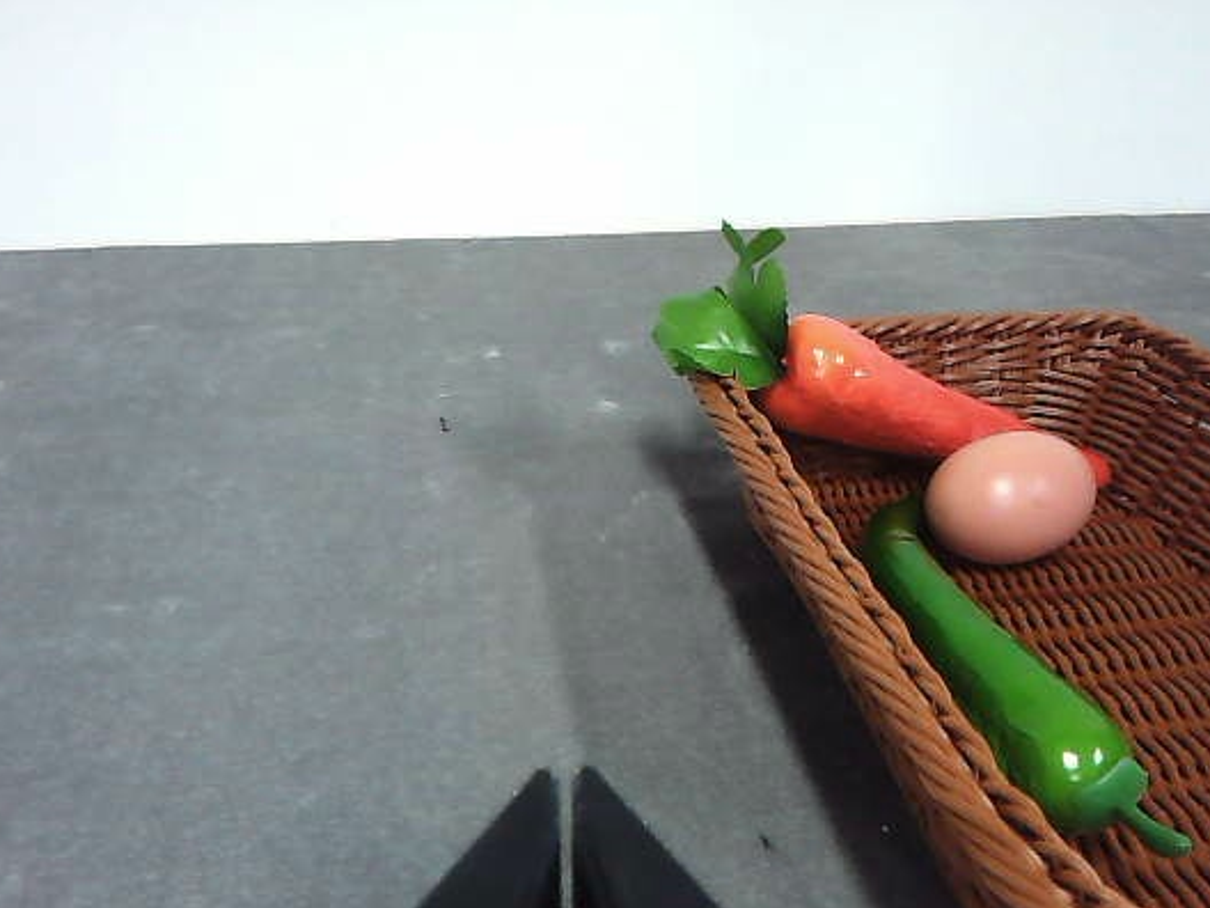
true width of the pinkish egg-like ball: 2.2 inches.
